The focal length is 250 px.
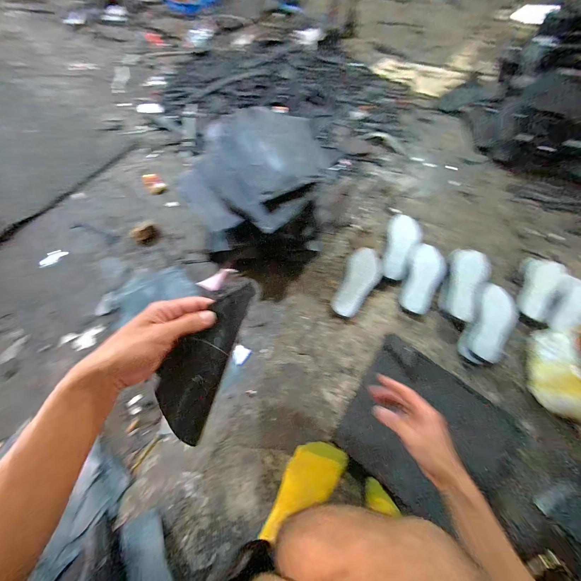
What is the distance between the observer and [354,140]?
1.039 meters

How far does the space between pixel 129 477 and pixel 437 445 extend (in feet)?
2.121

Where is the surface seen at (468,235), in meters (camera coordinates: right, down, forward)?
(0.619, -0.192, 0.863)

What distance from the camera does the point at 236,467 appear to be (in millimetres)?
543

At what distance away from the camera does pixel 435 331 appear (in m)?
0.682

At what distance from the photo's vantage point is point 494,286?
70.6 centimetres

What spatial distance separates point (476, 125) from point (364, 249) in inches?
37.28

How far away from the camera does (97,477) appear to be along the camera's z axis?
1.860 ft

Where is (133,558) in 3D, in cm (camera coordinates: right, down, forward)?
(-29.0, 49.5, 45.7)

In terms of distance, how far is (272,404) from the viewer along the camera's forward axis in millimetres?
598

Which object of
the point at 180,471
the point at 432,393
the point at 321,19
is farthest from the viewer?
the point at 321,19

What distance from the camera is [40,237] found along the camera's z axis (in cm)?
81.7

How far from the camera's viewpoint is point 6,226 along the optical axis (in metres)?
0.821

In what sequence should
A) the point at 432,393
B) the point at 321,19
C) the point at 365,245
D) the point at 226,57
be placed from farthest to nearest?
the point at 321,19 > the point at 226,57 > the point at 365,245 > the point at 432,393

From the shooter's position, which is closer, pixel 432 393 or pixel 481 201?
pixel 432 393

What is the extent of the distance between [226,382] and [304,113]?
111.8 cm

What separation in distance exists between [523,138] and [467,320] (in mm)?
805

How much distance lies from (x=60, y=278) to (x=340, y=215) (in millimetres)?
943

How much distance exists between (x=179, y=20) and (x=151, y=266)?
1554 millimetres

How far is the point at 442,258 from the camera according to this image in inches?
28.46

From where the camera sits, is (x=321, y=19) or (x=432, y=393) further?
(x=321, y=19)

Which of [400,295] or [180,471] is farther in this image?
[400,295]

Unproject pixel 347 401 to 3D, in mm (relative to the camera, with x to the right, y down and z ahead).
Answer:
(141, 275, 614)
